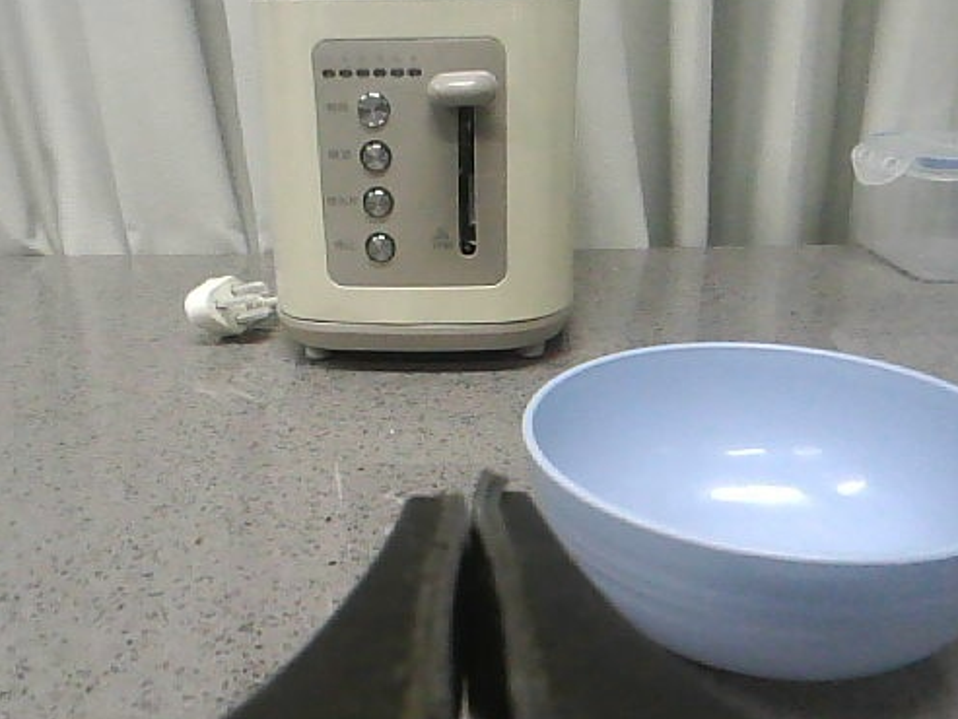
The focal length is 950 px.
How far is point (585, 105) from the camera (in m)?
0.660
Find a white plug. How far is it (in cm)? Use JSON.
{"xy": [224, 306], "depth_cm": 49.2}
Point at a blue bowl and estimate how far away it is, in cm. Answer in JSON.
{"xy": [795, 513], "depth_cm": 30.5}
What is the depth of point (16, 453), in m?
0.382
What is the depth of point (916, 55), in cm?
65.8
